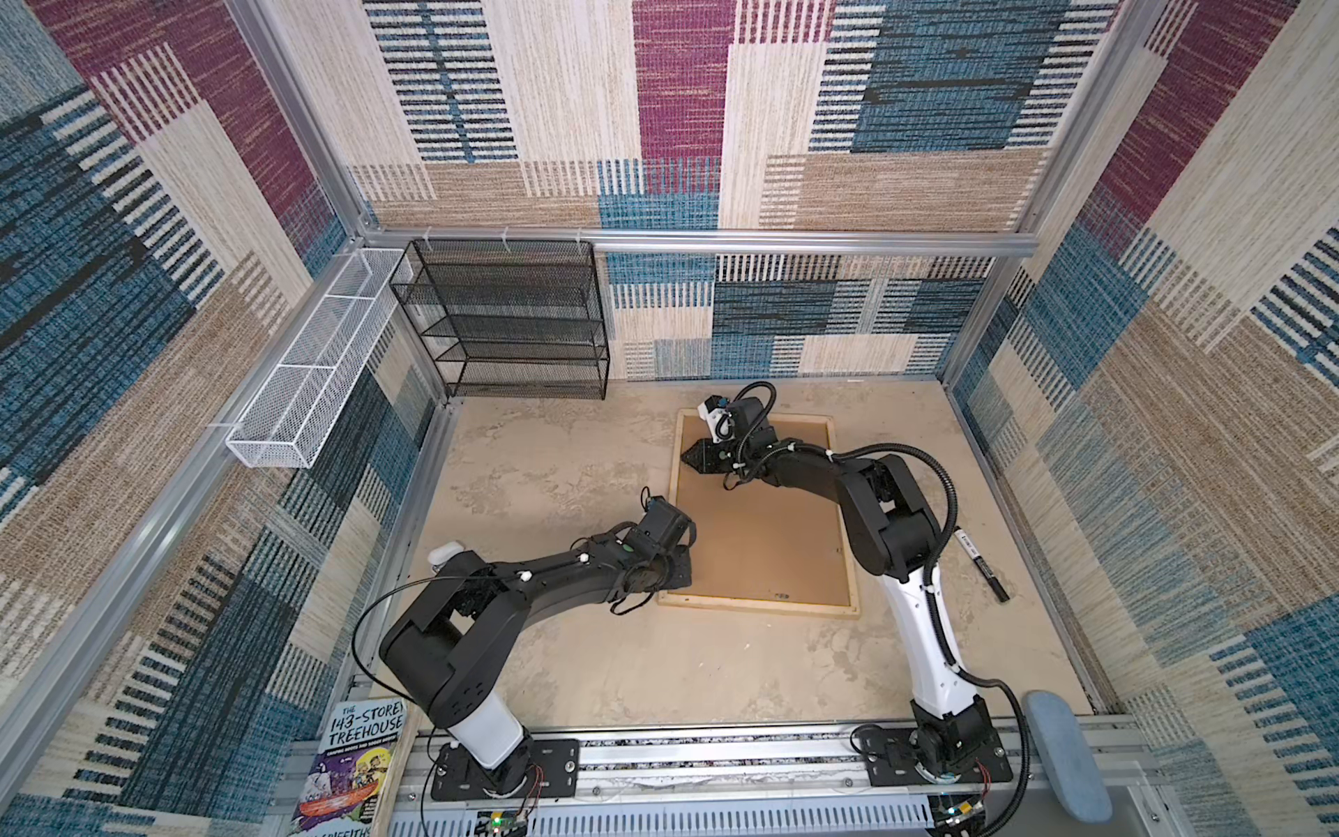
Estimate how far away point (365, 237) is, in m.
0.934
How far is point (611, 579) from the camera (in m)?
0.626
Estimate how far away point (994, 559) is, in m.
0.946
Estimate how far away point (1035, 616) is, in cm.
90.0
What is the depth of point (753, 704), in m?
0.805
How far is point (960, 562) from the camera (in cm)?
95.1
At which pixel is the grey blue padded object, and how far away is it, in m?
(1054, 727), 0.756 m
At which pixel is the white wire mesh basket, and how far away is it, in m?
(351, 315), 0.873 m
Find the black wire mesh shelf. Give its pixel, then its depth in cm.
(496, 318), 112.4 cm
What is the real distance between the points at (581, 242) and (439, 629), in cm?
68.9
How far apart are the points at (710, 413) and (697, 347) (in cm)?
25.9
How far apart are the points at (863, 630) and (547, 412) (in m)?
0.773
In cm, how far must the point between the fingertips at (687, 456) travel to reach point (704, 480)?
9.5
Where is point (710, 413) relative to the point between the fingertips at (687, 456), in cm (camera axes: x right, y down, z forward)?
4.4, -8.5, -6.5
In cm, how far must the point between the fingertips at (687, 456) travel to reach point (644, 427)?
13.6
